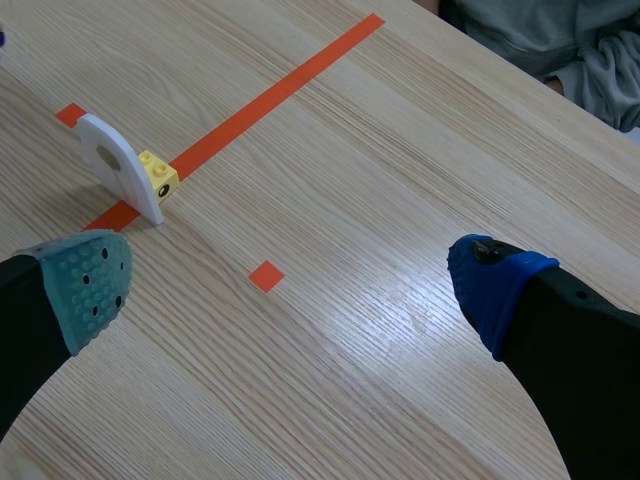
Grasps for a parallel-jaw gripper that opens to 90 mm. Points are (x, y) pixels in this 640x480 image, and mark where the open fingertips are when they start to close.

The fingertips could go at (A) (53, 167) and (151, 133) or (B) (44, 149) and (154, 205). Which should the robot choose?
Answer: A

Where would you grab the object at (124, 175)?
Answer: [[61, 131], [167, 187]]

